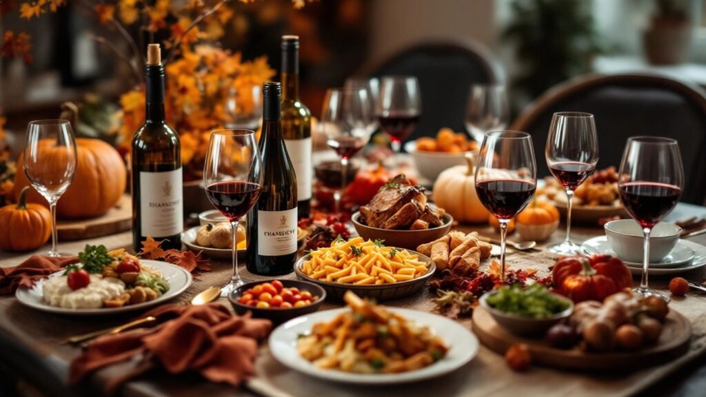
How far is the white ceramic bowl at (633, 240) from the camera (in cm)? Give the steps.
Opposite edges: (603, 227), (681, 233)
Actual size ≈ 14.6 cm
Size in pixels = √((681 − 603)² + (233 − 227)²) = 78 px
Focal length ≈ 800 px
Distance = focal length × actual size ÷ size in pixels = 800 × 14.6 ÷ 78 = 149.7 cm
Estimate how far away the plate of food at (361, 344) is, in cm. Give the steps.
Opposite edges: (283, 323), (458, 369)
Actual size ≈ 24.2 cm
Size in pixels = √((458 − 283)² + (369 − 323)²) = 181 px
Distance = focal length × actual size ÷ size in pixels = 800 × 24.2 ÷ 181 = 107.0 cm
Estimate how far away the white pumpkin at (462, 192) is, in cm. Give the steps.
Opposite edges: (467, 152), (467, 223)
Actual size ≈ 16.5 cm
Size in pixels = 223 − 152 = 71 px
Distance = focal length × actual size ÷ size in pixels = 800 × 16.5 ÷ 71 = 185.9 cm
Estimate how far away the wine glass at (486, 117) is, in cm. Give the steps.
Opposite edges: (480, 84), (480, 143)
Actual size ≈ 17.8 cm
Size in pixels = 143 − 84 = 59 px
Distance = focal length × actual size ÷ size in pixels = 800 × 17.8 ÷ 59 = 241.4 cm
